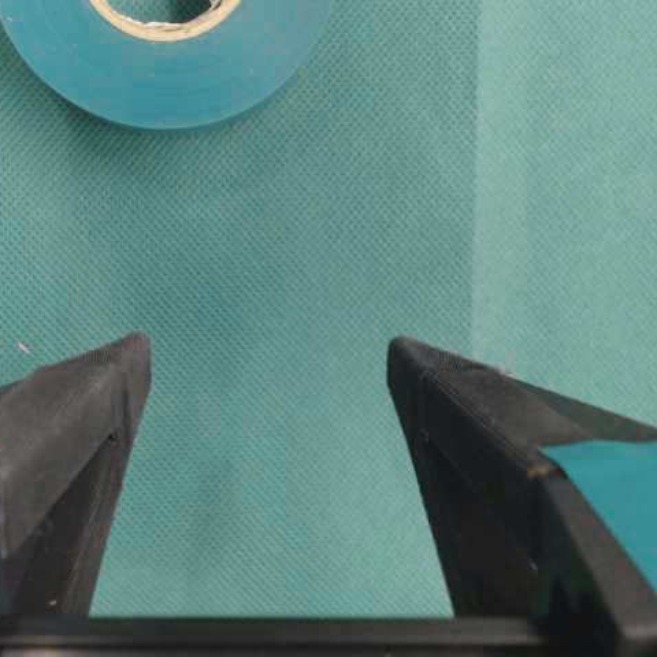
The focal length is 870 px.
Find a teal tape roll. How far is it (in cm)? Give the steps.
Pixel: (196, 74)
Endpoints: (28, 64), (301, 64)
Span in the image = 301 - 28 = 273 px
Real span ~ 5.5 cm
Depth = focal length * real span / span in the image = 870 * 5.5 / 273 = 17.5 cm
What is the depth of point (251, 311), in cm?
19.9
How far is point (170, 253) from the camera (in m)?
0.197
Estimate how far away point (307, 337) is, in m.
0.201
